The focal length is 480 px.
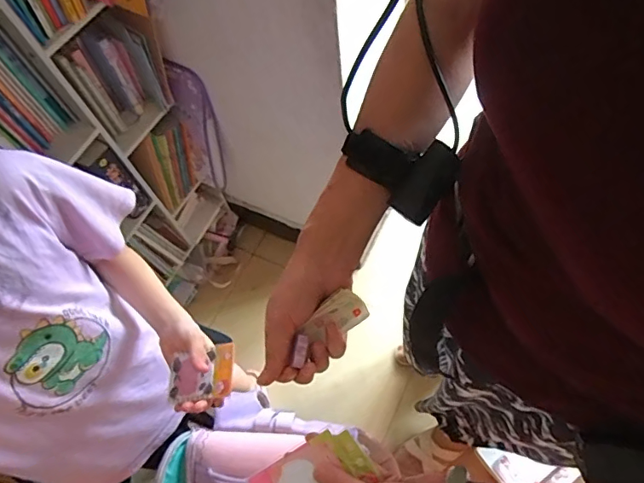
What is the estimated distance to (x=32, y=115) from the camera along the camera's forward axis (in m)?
0.85

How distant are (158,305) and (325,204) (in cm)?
26.8

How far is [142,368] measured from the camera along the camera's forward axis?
2.101 feet

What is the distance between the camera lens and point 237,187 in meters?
1.42

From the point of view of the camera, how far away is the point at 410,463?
1183 millimetres

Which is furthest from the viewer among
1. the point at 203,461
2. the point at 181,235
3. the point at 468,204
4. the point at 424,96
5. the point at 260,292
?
the point at 260,292

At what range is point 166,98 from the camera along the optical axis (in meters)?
1.08

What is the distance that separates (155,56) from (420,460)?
1.10 m

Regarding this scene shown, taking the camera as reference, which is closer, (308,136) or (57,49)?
(57,49)

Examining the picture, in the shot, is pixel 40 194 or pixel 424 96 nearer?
pixel 424 96

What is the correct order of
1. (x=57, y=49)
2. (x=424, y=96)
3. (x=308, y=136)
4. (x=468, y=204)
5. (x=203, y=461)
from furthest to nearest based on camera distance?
(x=308, y=136) → (x=57, y=49) → (x=203, y=461) → (x=424, y=96) → (x=468, y=204)

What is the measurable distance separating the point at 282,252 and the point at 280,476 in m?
1.21

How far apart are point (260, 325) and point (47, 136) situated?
0.75 metres

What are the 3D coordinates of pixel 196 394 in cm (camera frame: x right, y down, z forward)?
(-13.2, 16.1, 50.7)

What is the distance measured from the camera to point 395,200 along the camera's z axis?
41.6 centimetres

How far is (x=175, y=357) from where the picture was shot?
1.772 ft

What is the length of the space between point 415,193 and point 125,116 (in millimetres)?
866

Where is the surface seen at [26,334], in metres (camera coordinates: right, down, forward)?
(-0.291, 0.092, 0.484)

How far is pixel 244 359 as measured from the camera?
4.388 ft

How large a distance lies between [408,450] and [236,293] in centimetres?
67.9

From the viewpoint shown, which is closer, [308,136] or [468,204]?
[468,204]

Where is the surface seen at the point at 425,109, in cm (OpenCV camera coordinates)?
(8.9, -11.2, 41.5)

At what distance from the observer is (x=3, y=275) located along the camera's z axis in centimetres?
45.2
